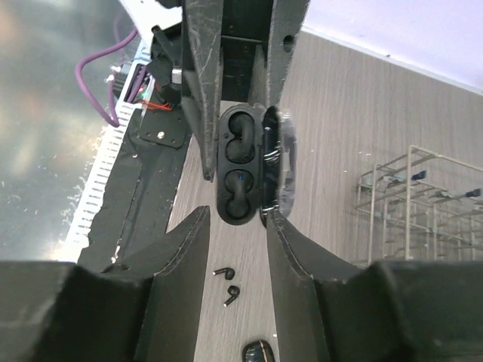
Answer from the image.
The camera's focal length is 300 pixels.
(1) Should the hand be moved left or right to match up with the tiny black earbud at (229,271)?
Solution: left
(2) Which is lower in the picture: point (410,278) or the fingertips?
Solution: point (410,278)
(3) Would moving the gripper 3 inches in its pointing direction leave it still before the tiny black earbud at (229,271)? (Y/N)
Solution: Y
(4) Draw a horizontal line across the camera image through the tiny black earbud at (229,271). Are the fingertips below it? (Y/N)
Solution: N
